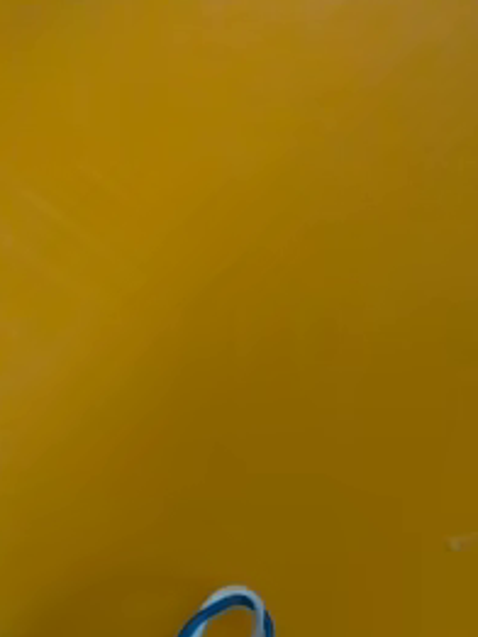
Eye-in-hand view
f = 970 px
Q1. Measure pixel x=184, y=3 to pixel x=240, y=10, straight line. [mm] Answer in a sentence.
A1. Pixel x=184, y=3 and pixel x=240, y=10 are 6 millimeters apart.

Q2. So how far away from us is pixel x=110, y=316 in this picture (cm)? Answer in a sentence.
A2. From the viewpoint of this photo, pixel x=110, y=316 is 11.0 centimeters away.

